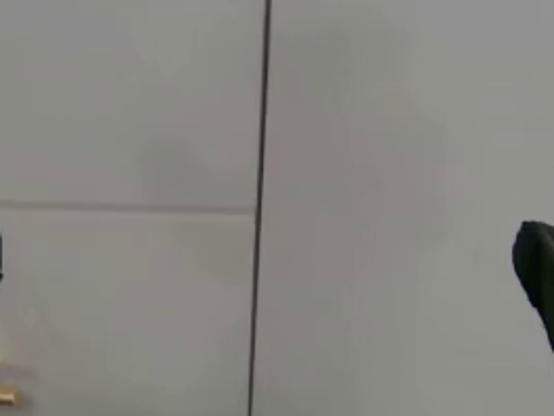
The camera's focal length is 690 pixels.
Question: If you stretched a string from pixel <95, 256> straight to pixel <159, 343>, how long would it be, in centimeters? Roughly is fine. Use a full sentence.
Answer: A string stretched from pixel <95, 256> to pixel <159, 343> would measure 7 cm.

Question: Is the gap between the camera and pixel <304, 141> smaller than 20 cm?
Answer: no

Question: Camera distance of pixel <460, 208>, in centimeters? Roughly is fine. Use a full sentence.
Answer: Seen from the camera, pixel <460, 208> lies at a depth of 31 cm.

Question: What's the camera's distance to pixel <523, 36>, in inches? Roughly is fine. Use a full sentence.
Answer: From the lens, pixel <523, 36> is about 10 in away.

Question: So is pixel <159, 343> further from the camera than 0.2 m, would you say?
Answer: yes

